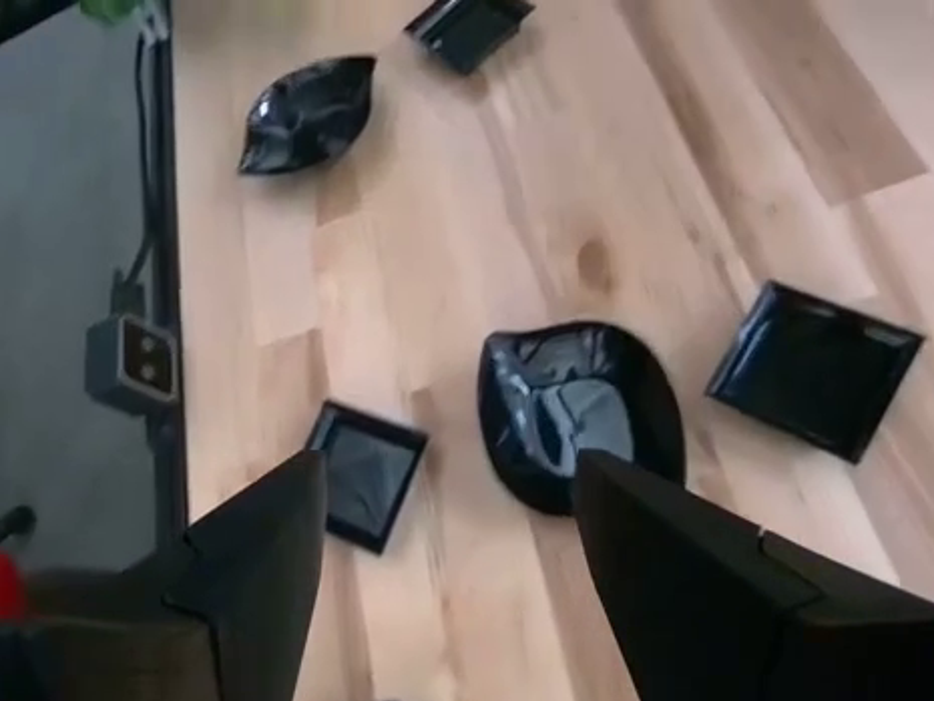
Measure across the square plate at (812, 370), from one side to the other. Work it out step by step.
Real size ≈ 6.0 cm
Edges: (784, 431), (841, 307)
Size in pixels = sqrt((841 - 784)^2 + (431 - 307)^2) = 136 px
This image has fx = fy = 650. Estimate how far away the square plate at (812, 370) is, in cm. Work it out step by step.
Depth = focal length * real size / size in pixels = 650 * 6.0 / 136 = 28.7 cm
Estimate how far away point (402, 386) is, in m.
0.349
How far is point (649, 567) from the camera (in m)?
0.080
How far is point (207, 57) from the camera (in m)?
0.512
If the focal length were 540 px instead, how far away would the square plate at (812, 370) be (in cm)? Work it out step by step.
Depth = focal length * real size / size in pixels = 540 * 6.0 / 136 = 23.8 cm
